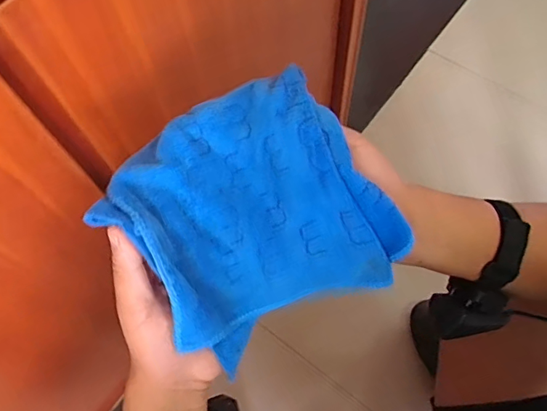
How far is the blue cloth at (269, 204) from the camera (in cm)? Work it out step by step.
Endpoints: (177, 352), (394, 203)
Physical size ~ 18.1 cm
Apparent size = sqrt((394 - 177)**2 + (352 - 203)**2) = 263 px
Focal length ~ 470 px
Depth = focal length * physical size / apparent size = 470 * 18.1 / 263 = 32.3 cm
